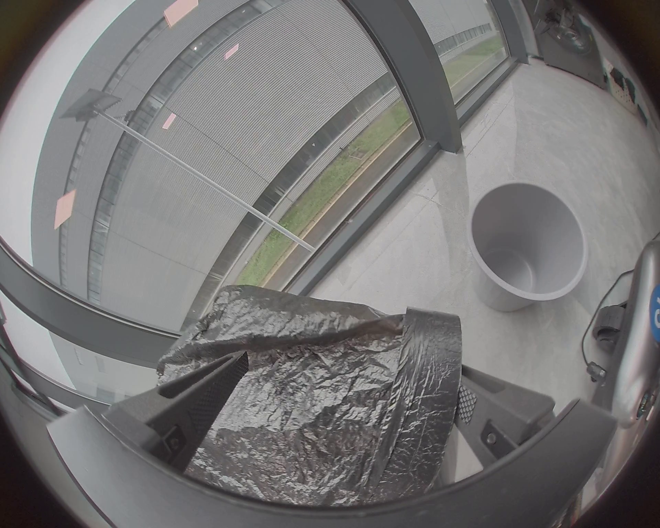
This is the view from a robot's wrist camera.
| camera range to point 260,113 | 14.3 in. |
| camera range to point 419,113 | 20.0 in. |
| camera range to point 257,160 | 17.3 in. |
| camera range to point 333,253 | 27.2 in. |
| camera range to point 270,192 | 20.3 in. |
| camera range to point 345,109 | 17.6 in. |
